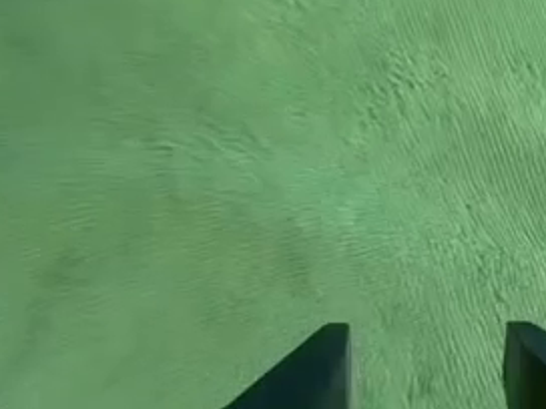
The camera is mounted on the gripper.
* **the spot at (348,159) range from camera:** 202 millimetres
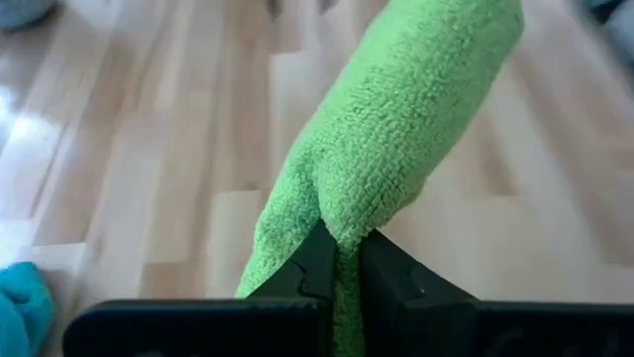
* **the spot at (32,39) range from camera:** 318 millimetres
